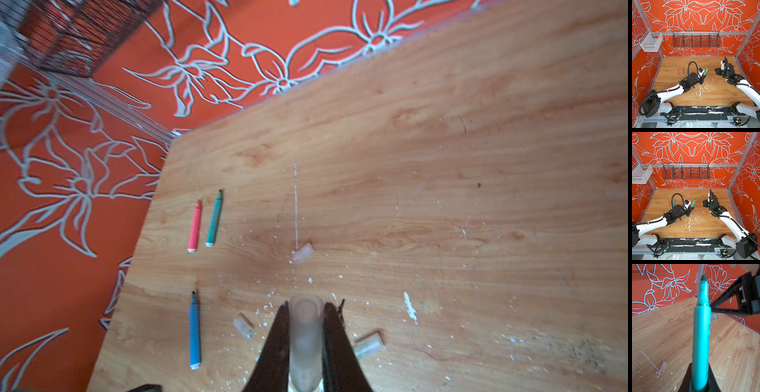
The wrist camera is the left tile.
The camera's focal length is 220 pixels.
[request] Give me the depth of the red-pink pen at pixel (195, 226). Tell me briefly.
[reply] 0.517 m from the camera.
[request] Give me the depth of the blue pen at pixel (194, 331). Tell me briefly.
[reply] 0.403 m from the camera.
[request] Give me the depth of the translucent pen cap at pixel (305, 326). Tell me briefly.
[reply] 0.083 m from the camera.
[request] Give me the depth of the surface at (408, 225). Tell me briefly.
[reply] 0.293 m from the camera.
[request] Give me the depth of the surface at (259, 38). Tell me briefly.
[reply] 0.464 m from the camera.
[request] Give me the depth of the surface at (386, 191). Tell me briefly.
[reply] 0.324 m from the camera.
[request] What's the depth of the surface at (111, 129) in this frame? Tell me briefly.
[reply] I'd estimate 0.669 m.
